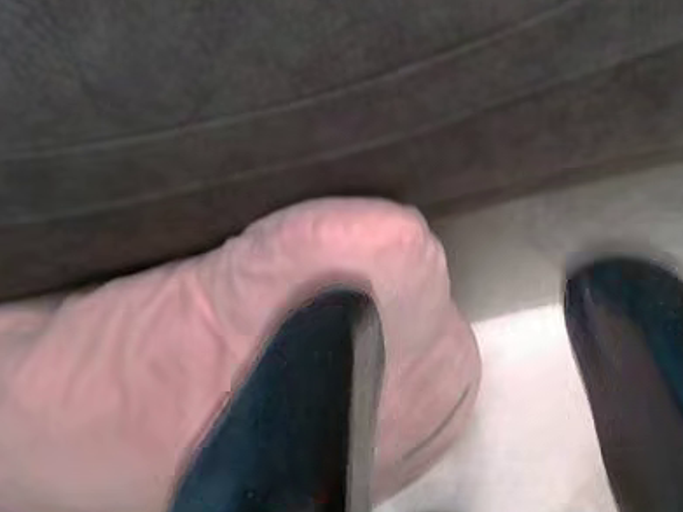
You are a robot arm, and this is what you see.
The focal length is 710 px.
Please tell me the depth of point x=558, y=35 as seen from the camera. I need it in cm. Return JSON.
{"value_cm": 29.5}

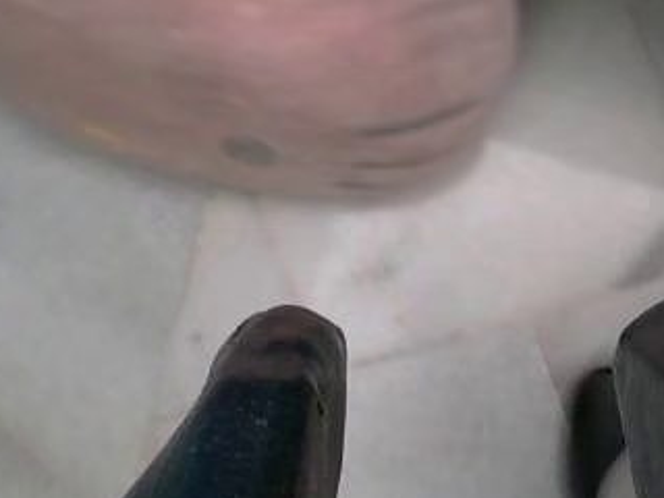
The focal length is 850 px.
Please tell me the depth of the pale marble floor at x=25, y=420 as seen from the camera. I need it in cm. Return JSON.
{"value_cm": 64.0}

